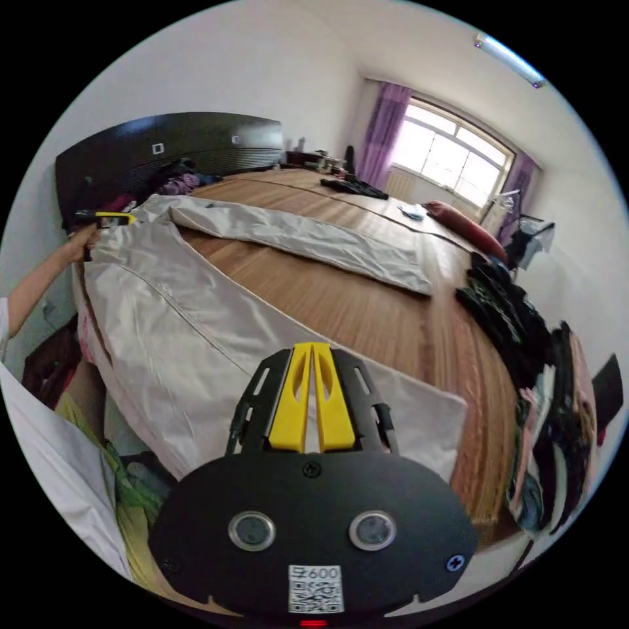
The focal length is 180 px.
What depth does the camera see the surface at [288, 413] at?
Approx. 0.068 m
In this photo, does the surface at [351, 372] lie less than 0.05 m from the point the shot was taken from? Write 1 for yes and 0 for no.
0
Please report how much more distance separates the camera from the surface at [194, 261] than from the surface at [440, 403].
Approx. 0.133 m
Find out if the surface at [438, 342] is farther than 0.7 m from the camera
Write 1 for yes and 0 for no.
0
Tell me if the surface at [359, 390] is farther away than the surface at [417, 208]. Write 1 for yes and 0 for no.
0
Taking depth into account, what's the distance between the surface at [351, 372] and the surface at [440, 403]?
Approx. 0.229 m
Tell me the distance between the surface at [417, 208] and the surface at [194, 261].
Approx. 1.549 m
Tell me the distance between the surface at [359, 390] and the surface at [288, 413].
Approx. 0.033 m
